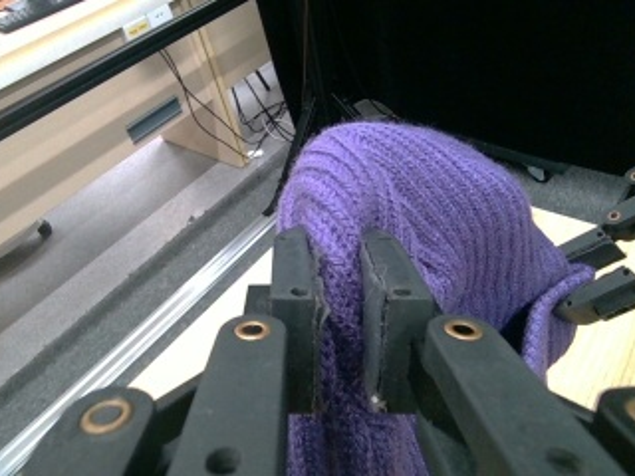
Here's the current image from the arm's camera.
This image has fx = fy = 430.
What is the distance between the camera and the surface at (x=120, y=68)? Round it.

0.92 m

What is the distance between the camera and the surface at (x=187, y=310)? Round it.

1.29 m

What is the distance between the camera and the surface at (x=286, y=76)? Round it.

1.53 m

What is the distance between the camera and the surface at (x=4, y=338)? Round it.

1.32 m

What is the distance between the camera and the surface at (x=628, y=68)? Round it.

1.07 m

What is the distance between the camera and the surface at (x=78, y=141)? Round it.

1.21 m

